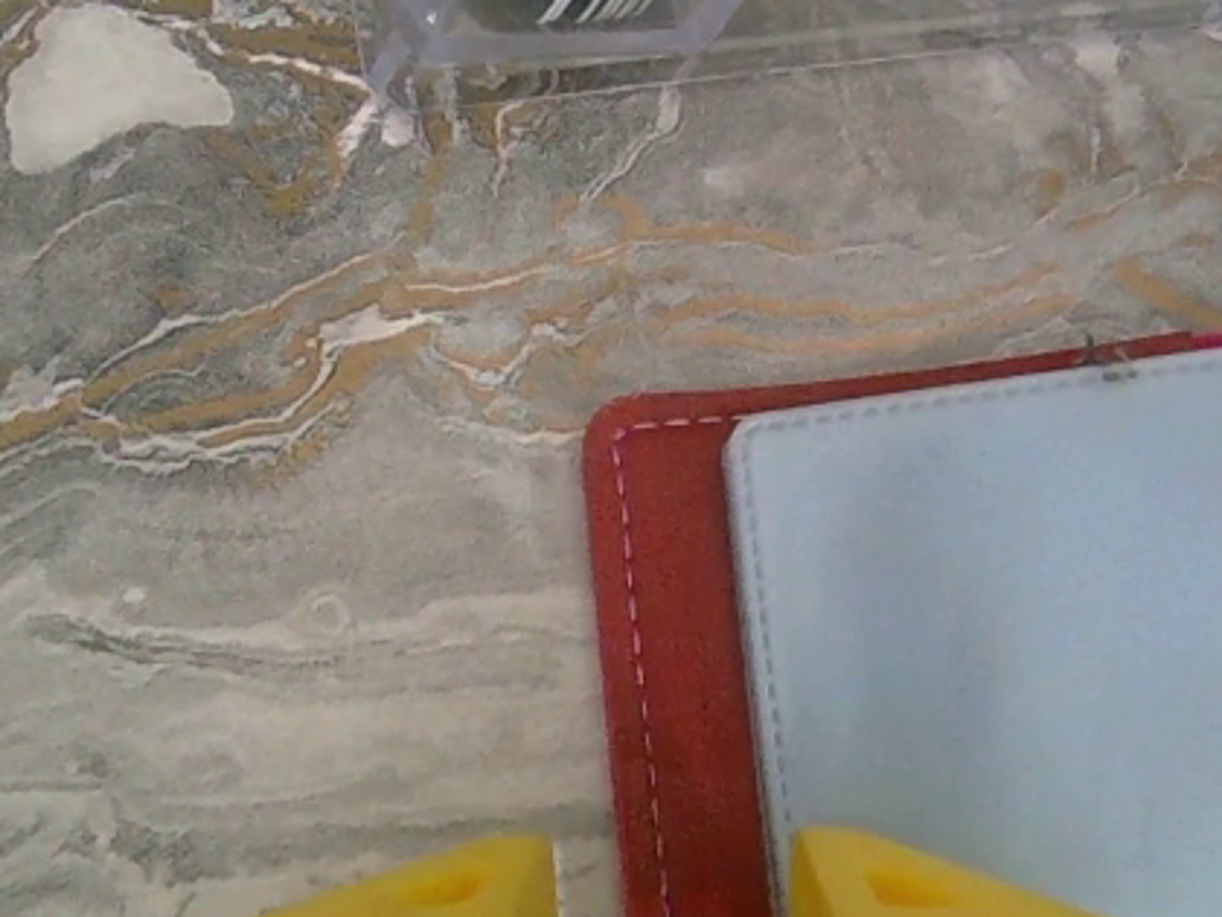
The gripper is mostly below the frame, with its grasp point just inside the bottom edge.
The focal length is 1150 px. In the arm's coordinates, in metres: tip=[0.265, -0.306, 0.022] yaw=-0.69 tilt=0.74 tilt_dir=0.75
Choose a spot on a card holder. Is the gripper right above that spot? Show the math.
Card holder: pixel (685, 641)
Spot straight below the gripper: (663, 892)
Offset right in the image ≈ 0.002 m
Offset up in the image ≈ 0.021 m
Image right, in the arm's axes = (cos(yaw), sin(yaw)) = (cos(-0.69), sin(-0.69)) = (0.771, -0.637)
Image up, in the arm's axes = (-sin(yaw), cos(yaw)) = (0.637, 0.771)
Move = offset right * image right + offset up * image up = 0.002 * (0.771, -0.637) + 0.021 * (0.637, 0.771) = (0.015, 0.015) m
Target = tip + move = (0.265, -0.306) + (0.015, 0.015) = (0.280, -0.291) m
Length of the move = sqrt(0.015^2 + 0.015^2) = 0.021 m
Lined up (within 0.02 m)? 0.021 >= 0.02, so no
